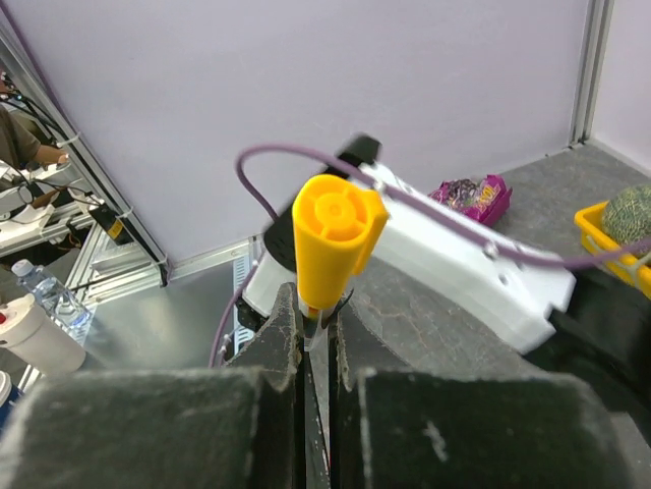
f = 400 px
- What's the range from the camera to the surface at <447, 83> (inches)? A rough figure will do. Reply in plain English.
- From where the picture was taken, the surface at <447, 83> is about 32 inches away.
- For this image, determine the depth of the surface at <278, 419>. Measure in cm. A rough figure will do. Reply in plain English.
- The distance from the camera to the surface at <278, 419> is 6 centimetres.
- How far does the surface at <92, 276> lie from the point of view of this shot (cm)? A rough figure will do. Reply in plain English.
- The depth of the surface at <92, 276> is 101 centimetres.
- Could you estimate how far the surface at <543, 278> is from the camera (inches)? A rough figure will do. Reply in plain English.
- The surface at <543, 278> has a depth from the camera of 11 inches.
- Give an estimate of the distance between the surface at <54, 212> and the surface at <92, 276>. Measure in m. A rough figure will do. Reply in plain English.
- The actual distance between the surface at <54, 212> and the surface at <92, 276> is close to 0.47 metres.
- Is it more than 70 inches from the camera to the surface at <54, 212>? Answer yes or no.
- No.
